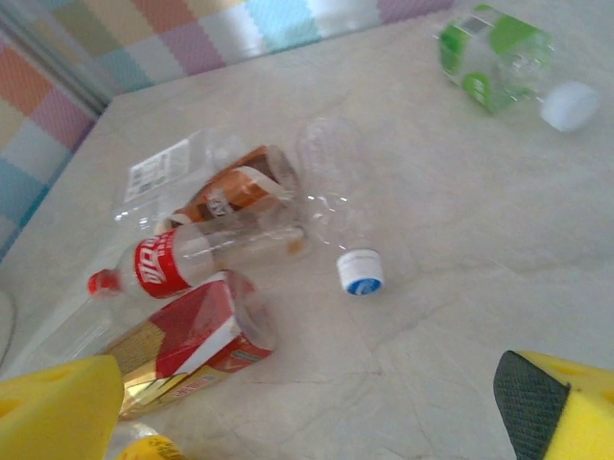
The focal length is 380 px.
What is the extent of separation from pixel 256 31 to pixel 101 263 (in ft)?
1.279

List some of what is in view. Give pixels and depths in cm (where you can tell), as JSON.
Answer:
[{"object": "clear bottle", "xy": [328, 182]}, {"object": "blue cap", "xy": [360, 272], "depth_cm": 25.8}, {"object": "white cap", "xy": [568, 103], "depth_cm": 26.4}, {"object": "red-label bottle", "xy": [168, 261], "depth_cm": 32.9}, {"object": "brown-label bottle", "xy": [230, 192], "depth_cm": 34.7}]

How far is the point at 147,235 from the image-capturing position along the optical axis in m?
0.457

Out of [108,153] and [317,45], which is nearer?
[317,45]

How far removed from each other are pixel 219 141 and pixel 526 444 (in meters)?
0.395

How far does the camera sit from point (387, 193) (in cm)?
33.9

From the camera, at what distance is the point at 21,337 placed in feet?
1.504

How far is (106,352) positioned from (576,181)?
1.235ft

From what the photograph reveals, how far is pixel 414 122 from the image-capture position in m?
0.370

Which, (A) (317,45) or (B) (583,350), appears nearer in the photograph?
(B) (583,350)

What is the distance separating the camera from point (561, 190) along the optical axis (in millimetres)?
273

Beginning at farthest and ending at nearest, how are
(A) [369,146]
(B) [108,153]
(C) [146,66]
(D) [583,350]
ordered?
(C) [146,66]
(B) [108,153]
(A) [369,146]
(D) [583,350]

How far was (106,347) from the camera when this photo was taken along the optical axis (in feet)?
0.998

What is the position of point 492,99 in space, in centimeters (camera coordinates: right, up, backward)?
(16.0, 11.2, -31.6)

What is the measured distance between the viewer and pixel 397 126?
1.236 ft

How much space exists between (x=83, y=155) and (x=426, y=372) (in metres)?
0.670

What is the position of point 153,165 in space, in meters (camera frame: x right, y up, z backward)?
(-0.173, 0.077, -0.438)

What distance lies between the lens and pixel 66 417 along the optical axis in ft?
0.241
